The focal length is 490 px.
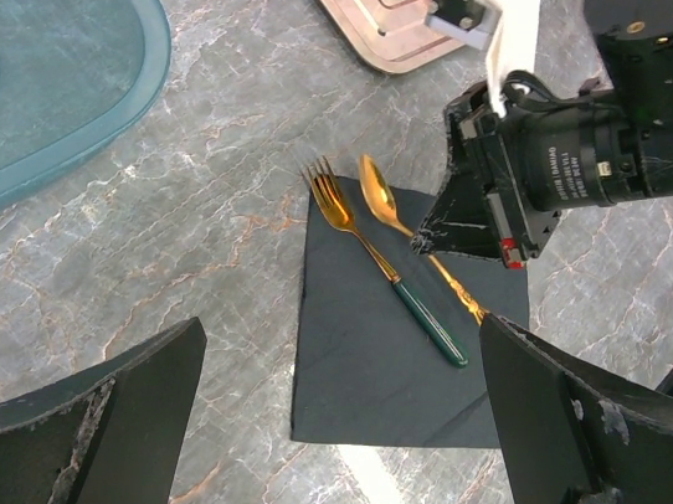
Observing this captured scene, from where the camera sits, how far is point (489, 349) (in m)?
0.140

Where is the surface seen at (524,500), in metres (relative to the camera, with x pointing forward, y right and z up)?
(0.111, 0.044, -0.058)

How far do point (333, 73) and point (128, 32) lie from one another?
0.158m

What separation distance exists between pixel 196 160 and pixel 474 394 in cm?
26.9

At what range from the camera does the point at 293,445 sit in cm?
31.2

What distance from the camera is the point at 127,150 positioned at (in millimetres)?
334

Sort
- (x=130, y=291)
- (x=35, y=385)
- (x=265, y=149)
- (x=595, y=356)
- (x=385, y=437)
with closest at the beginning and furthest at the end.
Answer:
(x=35, y=385) < (x=130, y=291) < (x=385, y=437) < (x=265, y=149) < (x=595, y=356)

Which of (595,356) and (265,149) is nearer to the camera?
(265,149)

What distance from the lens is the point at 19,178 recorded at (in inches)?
9.16

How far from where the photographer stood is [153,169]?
0.336 metres

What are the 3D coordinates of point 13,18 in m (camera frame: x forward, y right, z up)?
(0.332, -0.216, 0.156)

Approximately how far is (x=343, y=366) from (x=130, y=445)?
0.246 metres

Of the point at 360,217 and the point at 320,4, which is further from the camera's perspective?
the point at 320,4

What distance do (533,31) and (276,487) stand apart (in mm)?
304

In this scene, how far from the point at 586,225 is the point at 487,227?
0.218 m

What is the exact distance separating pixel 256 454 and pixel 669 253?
46.1 cm

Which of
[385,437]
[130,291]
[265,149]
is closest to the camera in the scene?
[130,291]

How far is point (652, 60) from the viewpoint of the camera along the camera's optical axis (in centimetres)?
16.7

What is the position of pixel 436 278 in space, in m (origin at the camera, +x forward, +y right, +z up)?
(0.385, 0.079, -0.021)

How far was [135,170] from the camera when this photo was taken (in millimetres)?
331

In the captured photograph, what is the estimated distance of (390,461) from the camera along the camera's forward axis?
331 millimetres

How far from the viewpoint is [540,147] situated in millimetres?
248

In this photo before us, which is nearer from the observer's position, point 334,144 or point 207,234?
point 207,234
